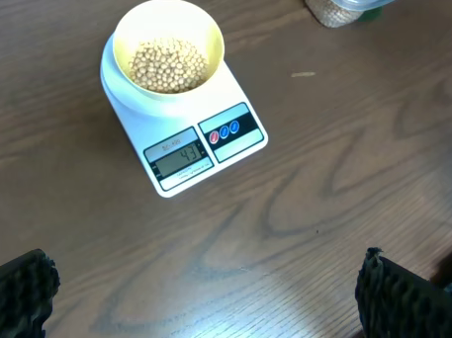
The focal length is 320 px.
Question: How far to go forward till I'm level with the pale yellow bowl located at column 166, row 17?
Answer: Roughly 33.3 cm.

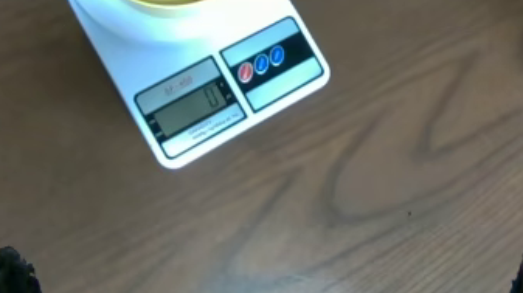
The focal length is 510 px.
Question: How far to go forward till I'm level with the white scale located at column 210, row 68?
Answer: Roughly 28.6 cm.

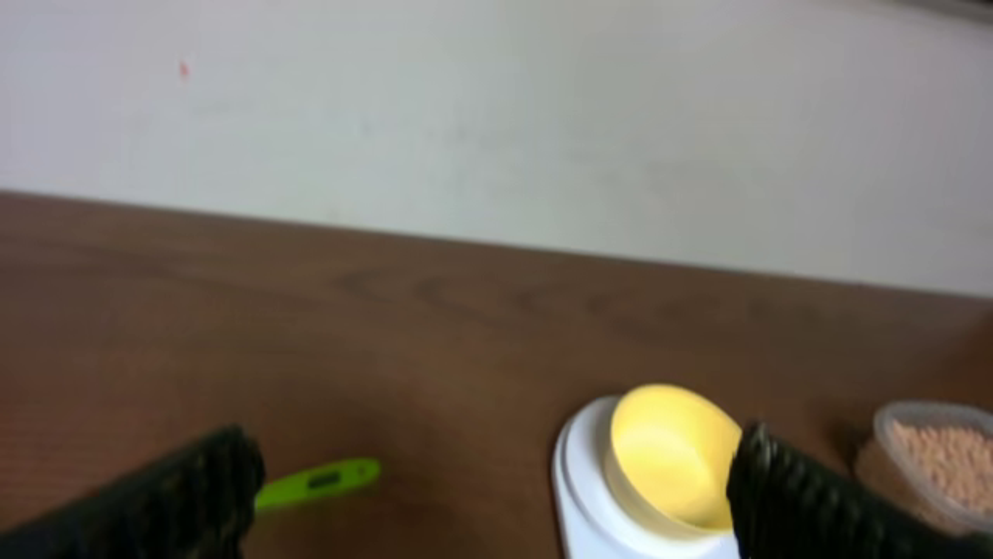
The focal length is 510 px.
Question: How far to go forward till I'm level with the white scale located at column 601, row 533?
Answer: Roughly 17.7 cm.

